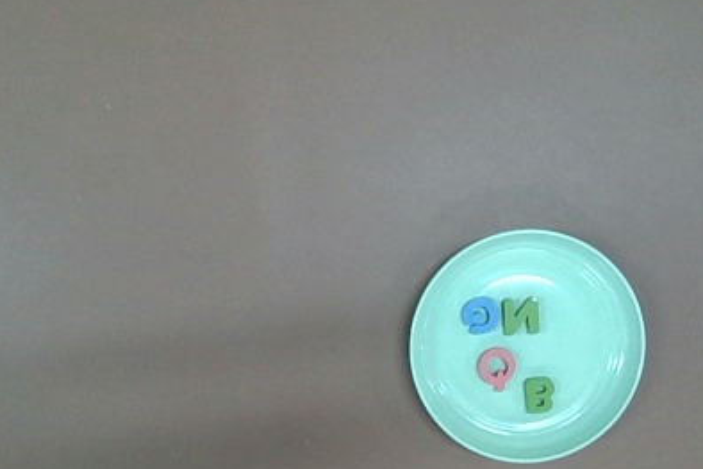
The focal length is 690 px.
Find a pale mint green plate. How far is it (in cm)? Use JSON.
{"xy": [568, 330], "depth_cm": 59.3}
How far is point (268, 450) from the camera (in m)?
0.61
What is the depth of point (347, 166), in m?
0.58
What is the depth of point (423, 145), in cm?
58.0
